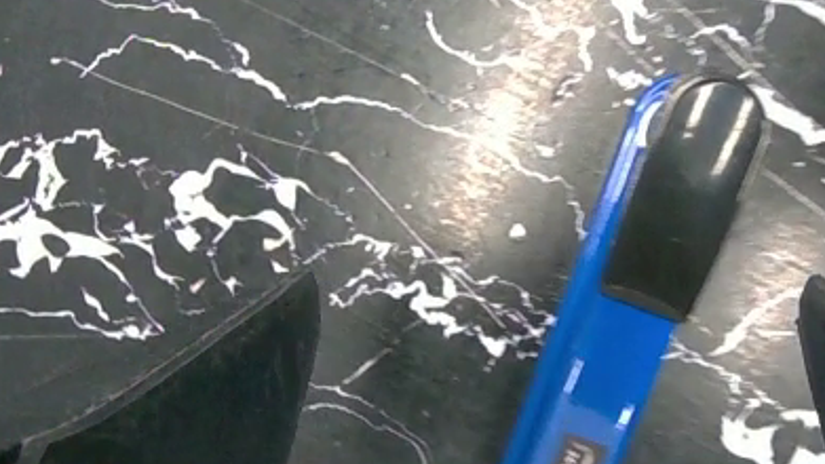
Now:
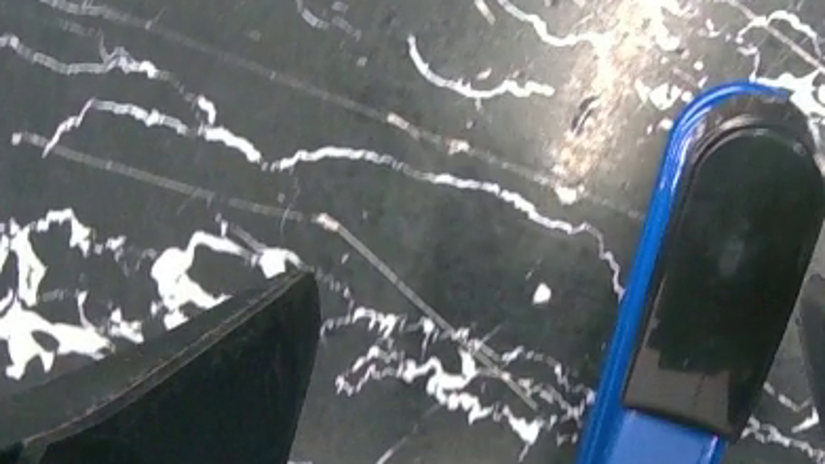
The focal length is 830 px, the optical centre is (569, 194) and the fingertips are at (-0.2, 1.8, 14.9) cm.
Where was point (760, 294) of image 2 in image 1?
[714, 206]
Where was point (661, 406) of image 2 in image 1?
[630, 294]
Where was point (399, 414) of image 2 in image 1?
[384, 327]
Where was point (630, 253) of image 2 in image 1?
[592, 202]
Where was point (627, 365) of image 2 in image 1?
[603, 265]
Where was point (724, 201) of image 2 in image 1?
[695, 132]
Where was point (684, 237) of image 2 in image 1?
[661, 157]
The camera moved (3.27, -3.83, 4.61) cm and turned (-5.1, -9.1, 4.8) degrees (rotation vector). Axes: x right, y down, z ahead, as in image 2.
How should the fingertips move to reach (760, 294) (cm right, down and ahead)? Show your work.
In image 1: (714, 206)
Lens distortion: small
Without the rotation = (714, 206) rotated by (5.1, 9.1, -4.8) degrees = (853, 112)
Parallax in y = 112 - 294 = -182 px
Pixels from centre = 112 - 194 = -82 px
Depth = (focal length * move down - pixels from centre * move ahead) / parallax = (830 * (-3.83) - (-82) * 4.61) / (-182) = (-3178.9 - (-378.02)) / (-182) = -2800.88 / (-182) = 15.4 cm
Right of the camera = (x - centre x) * depth / focal length = (760 - 569) * 15.4 / 830 = 3.5 cm
Down from the camera = (y - centre y) * depth / focal length = (294 - 194) * 15.4 / 830 = 1.9 cm
From the fingertips = (right, down, depth) - fingertips = (3.5, 1.9, 15.4) - (-0.2, 1.8, 14.9) = (3.7, 0.1, 0.5) cm
Between the fingers? maybe
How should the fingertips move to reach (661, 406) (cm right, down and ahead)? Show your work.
In image 1: (630, 294)
Lens distortion: small
Without the rotation = (630, 294) rotated by (5.1, 9.1, -4.8) degrees = (770, 210)
Parallax in y = 210 - 406 = -196 px
Pixels from centre = 210 - 194 = 16 px
Depth = (focal length * move down - pixels from centre * move ahead) / parallax = (830 * (-3.83) - 16 * 4.61) / (-196) = (-3178.9 - 73.76) / (-196) = -3252.66 / (-196) = 16.6 cm
Right of the camera = (x - centre x) * depth / focal length = (661 - 569) * 16.6 / 830 = 1.8 cm
Down from the camera = (y - centre y) * depth / focal length = (406 - 194) * 16.6 / 830 = 4.2 cm
From the fingertips = (right, down, depth) - fingertips = (1.8, 4.2, 16.6) - (-0.2, 1.8, 14.9) = (2.0, 2.4, 1.7) cm
Between the fingers? no
